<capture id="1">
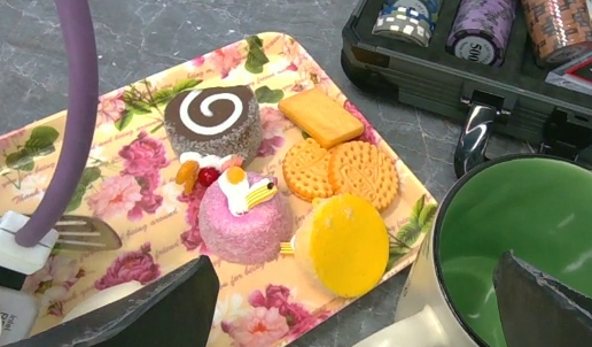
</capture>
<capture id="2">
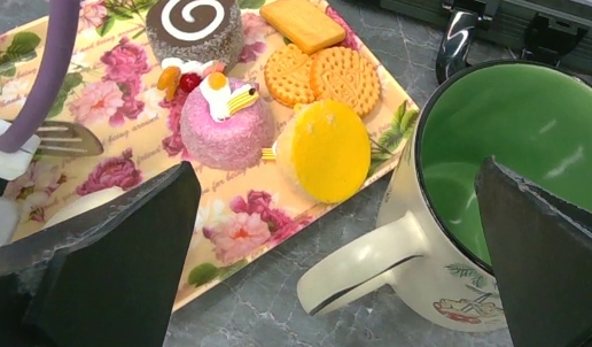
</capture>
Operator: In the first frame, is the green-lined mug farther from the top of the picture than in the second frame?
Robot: yes
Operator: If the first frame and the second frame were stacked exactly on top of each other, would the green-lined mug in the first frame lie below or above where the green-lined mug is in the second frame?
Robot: below
